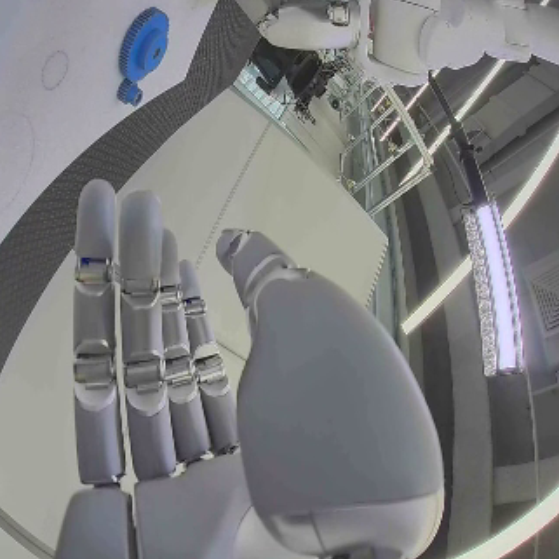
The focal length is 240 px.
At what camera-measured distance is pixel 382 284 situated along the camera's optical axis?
239.2 centimetres

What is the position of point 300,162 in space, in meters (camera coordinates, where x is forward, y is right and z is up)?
(1.142, 0.111, 0.473)

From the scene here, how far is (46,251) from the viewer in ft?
0.59

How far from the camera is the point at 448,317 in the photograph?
6.312 ft

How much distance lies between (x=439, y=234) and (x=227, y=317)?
7.670 feet

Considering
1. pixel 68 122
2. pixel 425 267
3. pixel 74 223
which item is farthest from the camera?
pixel 425 267

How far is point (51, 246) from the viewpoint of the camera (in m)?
0.19

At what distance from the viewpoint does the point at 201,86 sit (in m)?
0.41

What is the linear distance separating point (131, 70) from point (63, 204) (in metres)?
0.14

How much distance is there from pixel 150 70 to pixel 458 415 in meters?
2.39

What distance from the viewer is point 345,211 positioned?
124.9 centimetres

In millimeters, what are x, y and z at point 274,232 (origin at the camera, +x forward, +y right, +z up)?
(1125, -24, 181)

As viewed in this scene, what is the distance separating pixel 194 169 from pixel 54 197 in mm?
887

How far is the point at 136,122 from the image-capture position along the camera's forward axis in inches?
10.15

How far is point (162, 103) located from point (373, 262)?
1.29 m

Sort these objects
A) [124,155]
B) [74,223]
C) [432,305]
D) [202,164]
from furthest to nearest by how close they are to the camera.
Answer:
1. [432,305]
2. [202,164]
3. [124,155]
4. [74,223]

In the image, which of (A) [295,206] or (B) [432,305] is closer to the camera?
(A) [295,206]

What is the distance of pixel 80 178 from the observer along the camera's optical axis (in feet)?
0.64

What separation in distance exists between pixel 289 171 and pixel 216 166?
1.167 ft

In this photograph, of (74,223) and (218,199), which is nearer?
(74,223)

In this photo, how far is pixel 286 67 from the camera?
56.37 inches

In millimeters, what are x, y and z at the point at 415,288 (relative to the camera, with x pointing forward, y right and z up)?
(2252, 1430, -45)

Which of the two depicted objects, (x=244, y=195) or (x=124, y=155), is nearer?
(x=124, y=155)
